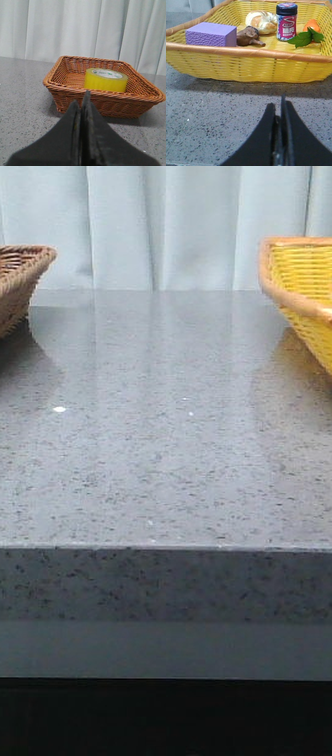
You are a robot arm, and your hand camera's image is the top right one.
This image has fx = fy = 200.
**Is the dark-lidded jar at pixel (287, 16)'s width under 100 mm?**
yes

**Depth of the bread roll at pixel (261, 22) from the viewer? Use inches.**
18.9

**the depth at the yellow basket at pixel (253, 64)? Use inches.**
10.3

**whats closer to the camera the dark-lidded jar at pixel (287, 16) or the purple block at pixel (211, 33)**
purple block

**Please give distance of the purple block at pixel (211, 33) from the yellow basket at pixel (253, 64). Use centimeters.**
8.6

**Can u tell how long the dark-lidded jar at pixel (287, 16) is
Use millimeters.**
84

